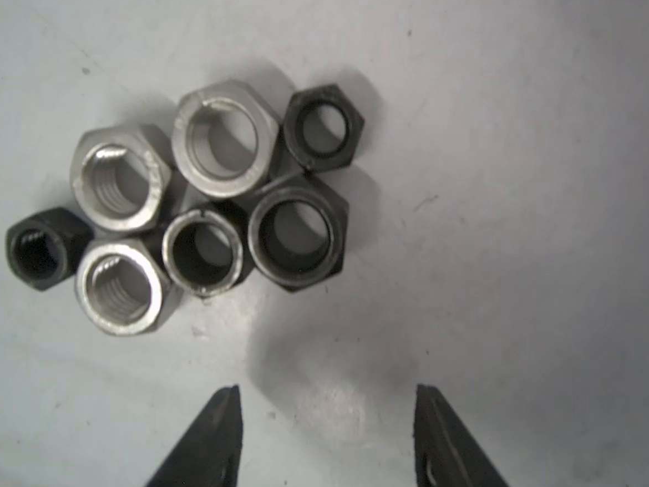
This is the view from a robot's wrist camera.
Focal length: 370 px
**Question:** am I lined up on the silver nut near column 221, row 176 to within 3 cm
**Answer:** No.

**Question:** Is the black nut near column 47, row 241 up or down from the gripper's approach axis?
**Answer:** Up.

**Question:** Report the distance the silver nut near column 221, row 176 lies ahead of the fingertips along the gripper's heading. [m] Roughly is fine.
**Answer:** 0.02 m.

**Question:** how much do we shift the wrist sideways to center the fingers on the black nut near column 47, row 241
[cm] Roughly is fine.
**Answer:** Left by 8 cm.

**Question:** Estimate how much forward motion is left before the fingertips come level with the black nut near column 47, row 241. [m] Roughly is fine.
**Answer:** 0.02 m.

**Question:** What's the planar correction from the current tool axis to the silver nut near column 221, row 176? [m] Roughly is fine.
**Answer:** Left by 0.03 m, up by 0.05 m.

